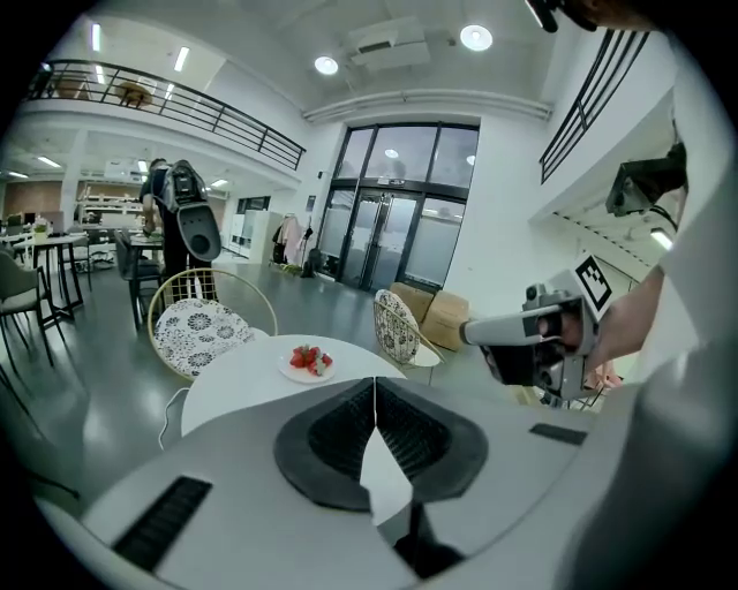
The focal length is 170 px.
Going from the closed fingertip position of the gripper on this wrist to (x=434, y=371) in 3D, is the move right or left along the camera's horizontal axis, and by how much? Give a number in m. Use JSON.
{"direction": "right", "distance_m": 0.659}

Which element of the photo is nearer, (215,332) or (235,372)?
(235,372)

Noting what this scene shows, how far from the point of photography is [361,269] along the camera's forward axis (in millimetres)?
4186

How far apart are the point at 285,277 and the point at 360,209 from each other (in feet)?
7.988

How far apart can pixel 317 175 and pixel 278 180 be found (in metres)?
1.054

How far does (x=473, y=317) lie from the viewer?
2933mm

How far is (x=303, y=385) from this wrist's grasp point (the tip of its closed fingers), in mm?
305

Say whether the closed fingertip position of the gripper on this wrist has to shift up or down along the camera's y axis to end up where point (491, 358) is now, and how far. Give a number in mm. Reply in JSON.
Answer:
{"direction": "down", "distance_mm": 25}

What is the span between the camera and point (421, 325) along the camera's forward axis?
8.830 ft

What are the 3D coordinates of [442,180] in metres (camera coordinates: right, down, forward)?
(1.499, -2.393, 3.143)

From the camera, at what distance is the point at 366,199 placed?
396.8 cm

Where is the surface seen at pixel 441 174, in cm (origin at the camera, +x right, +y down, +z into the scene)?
(148.8, -253.8, 313.5)

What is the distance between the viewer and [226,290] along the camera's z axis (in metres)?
2.291

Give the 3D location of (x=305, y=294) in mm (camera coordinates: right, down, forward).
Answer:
(-1200, 15, 3052)

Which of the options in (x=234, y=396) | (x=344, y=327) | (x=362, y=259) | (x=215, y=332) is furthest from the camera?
(x=362, y=259)

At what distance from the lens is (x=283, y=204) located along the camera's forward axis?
446.9 cm

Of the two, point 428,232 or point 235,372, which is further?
point 428,232

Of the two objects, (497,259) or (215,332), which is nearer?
(215,332)

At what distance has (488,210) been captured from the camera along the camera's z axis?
8.719ft

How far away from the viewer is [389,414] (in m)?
0.093

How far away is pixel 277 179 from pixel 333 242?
2.327 m

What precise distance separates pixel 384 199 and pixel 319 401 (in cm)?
435.0

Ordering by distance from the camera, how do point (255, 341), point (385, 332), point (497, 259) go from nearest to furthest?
point (255, 341) < point (385, 332) < point (497, 259)

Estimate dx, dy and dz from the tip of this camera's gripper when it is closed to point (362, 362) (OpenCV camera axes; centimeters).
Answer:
(-3.2, 14.3, 36.5)

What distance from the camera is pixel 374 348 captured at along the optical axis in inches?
76.62

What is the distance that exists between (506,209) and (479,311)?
1.963 meters

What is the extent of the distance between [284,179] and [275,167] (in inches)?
16.75
